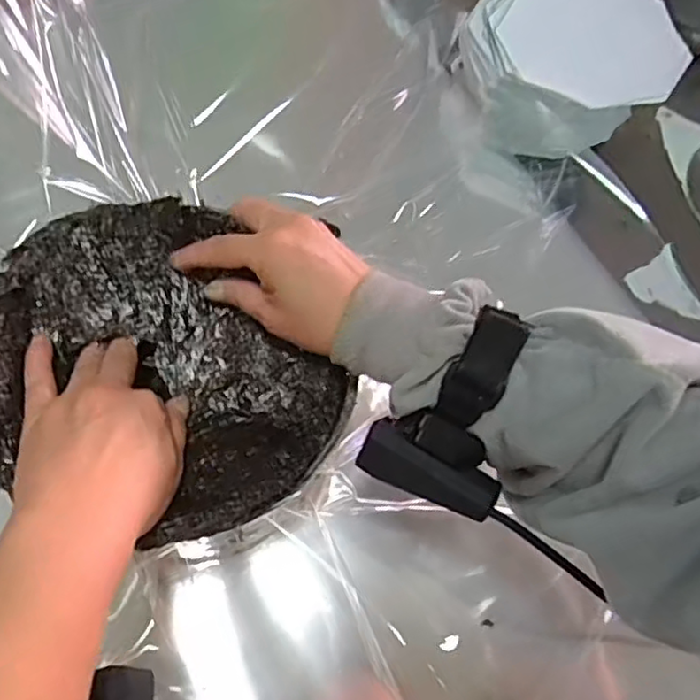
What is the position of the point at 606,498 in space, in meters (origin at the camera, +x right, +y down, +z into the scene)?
(0.110, 0.065, 0.292)

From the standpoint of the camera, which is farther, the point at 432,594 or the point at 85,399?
the point at 432,594

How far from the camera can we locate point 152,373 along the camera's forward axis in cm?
35.6

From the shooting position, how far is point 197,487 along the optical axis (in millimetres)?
318

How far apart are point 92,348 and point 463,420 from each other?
0.659 ft

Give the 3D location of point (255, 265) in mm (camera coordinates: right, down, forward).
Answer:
(-50, -43, 328)

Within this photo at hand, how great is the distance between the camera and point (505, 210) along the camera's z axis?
1.965ft

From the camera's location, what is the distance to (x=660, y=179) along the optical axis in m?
0.606

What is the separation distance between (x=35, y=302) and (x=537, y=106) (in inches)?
15.64

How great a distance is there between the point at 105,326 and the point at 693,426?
0.288m

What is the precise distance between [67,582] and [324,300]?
172 millimetres

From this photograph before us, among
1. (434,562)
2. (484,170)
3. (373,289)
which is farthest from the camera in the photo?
(484,170)

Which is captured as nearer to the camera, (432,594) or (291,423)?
(291,423)

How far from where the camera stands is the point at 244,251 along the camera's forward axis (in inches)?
13.01

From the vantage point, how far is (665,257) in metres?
0.560

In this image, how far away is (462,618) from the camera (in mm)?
498

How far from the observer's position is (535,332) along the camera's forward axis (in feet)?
1.032

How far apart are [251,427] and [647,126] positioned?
494 millimetres

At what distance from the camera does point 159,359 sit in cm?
35.5

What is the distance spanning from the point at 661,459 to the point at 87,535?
0.785 feet

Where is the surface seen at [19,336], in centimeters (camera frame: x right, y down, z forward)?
(-18.0, -0.7, 33.5)

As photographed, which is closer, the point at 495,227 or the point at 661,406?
the point at 661,406

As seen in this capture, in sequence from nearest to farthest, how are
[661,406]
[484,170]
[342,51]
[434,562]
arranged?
1. [661,406]
2. [434,562]
3. [484,170]
4. [342,51]
